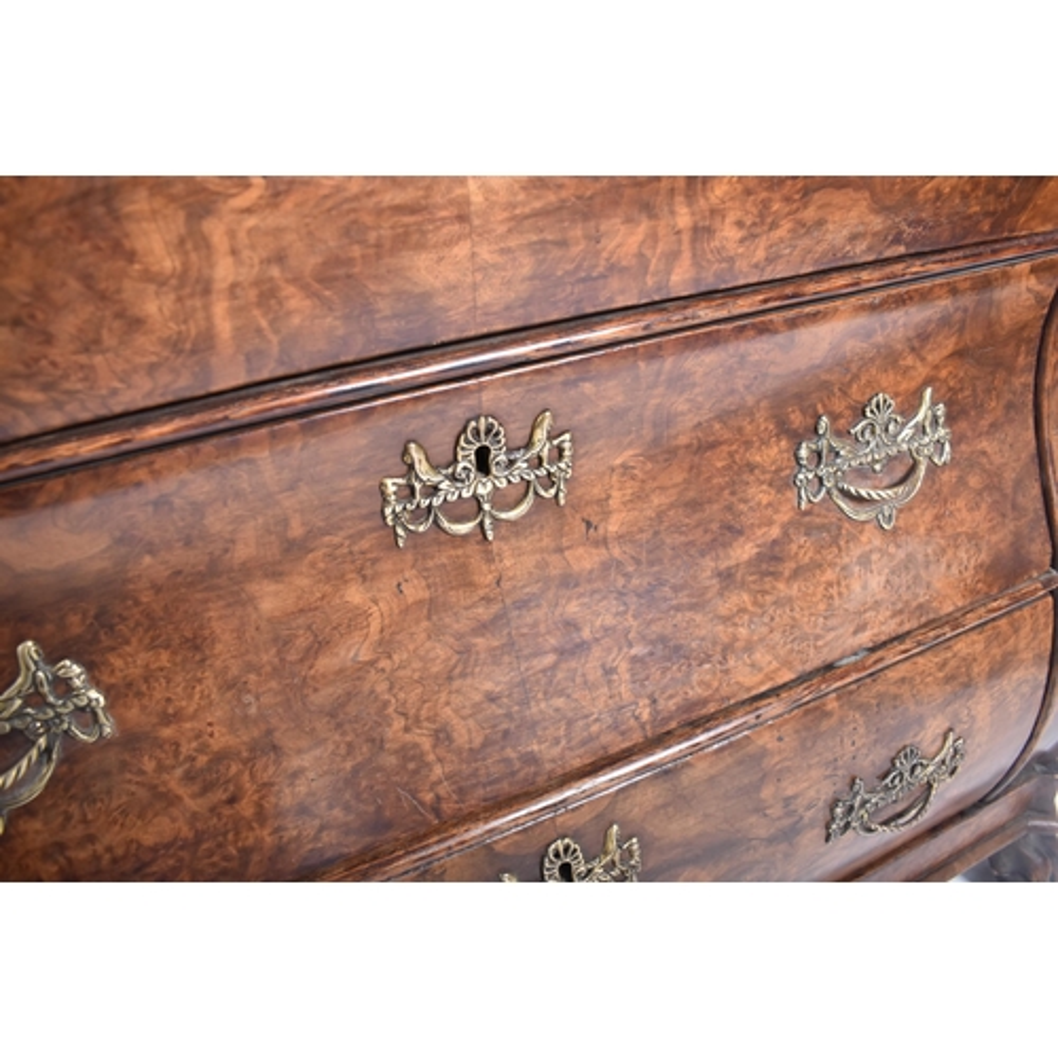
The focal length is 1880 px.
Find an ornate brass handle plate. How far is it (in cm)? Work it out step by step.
Position in the image: (477, 479)
Edge pixels: (384, 508), (572, 449)
Span in pixels = √((572 - 384)² + (508 - 449)²) = 197 px
Physical span ≈ 10.5 cm
Distance = focal length · physical span / span in pixels = 1880 · 10.5 / 197 = 100.2 cm
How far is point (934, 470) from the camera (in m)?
1.19
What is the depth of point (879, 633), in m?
1.20
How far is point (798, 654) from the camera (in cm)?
116.6
